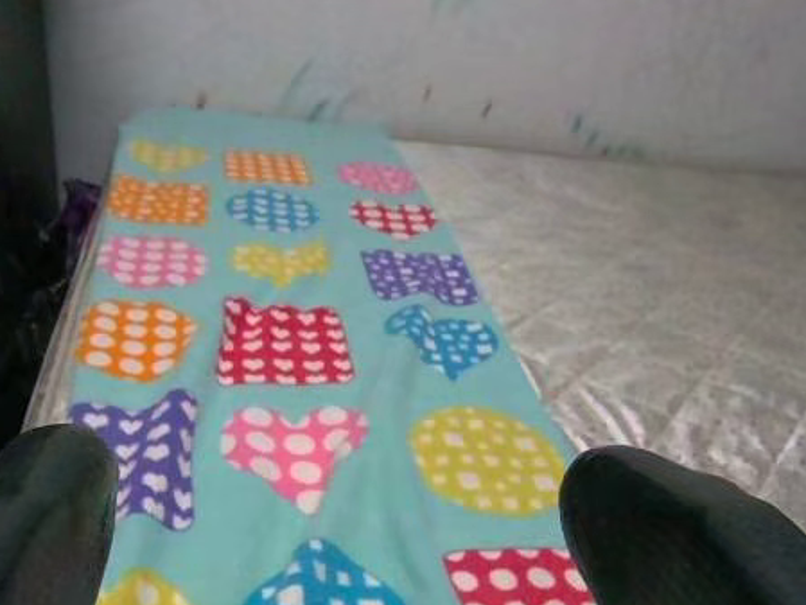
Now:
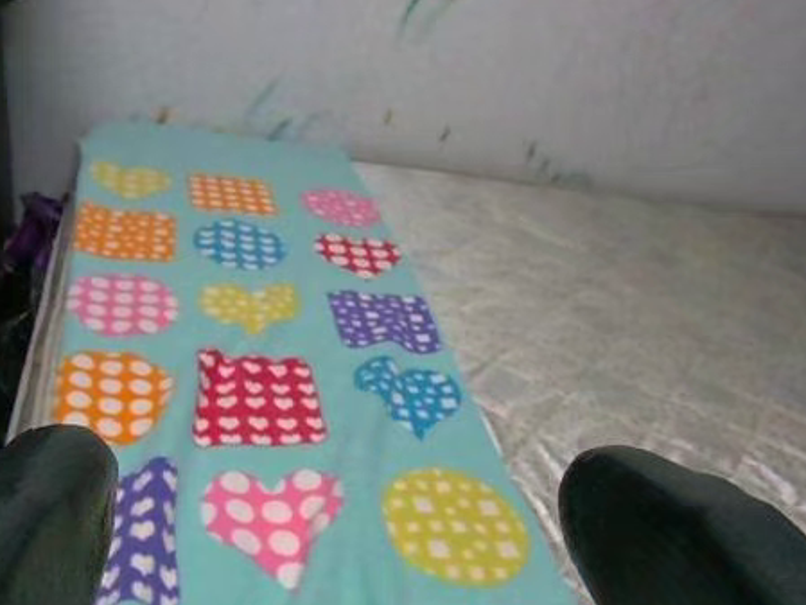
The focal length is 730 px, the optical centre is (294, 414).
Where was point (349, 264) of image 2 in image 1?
[384, 227]
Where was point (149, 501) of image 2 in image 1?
[166, 427]
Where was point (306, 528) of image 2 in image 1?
[328, 459]
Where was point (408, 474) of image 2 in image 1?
[439, 412]
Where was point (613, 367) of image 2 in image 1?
[664, 319]
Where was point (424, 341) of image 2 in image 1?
[460, 295]
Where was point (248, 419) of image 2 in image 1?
[273, 361]
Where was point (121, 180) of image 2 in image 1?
[157, 156]
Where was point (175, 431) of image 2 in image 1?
[197, 370]
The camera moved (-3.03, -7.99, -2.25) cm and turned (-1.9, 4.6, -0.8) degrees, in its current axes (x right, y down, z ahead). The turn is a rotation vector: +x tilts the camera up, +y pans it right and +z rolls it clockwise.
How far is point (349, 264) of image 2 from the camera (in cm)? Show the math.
Same point in image 1: (384, 227)
Lens distortion: small
With the camera's turn undone = (384, 227) rotated by (1.9, -4.6, 0.8) degrees = (328, 203)
Disparity in y = 203 − 264 = -61 px
Pixels from centre = 203 − 414 = -211 px
Depth = (focal length × move down − pixels from centre × move ahead) / disparity = (730 × (-7.99) − (-211) × (-2.25)) / (-61) = (-5832.7 − 474.75) / (-61) = -6307.45 / (-61) = 103.4 cm
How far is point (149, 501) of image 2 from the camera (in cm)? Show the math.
Same point in image 1: (166, 427)
Lens distortion: small
With the camera's turn undone = (166, 427) rotated by (1.9, -4.6, 0.8) degrees = (105, 401)
Disparity in y = 401 − 501 = -100 px
Pixels from centre = 401 − 414 = -13 px
Depth = (focal length × move down − pixels from centre × move ahead) / disparity = (730 × (-7.99) − (-13) × (-2.25)) / (-100) = (-5832.7 − 29.25) / (-100) = -5861.95 / (-100) = 58.6 cm
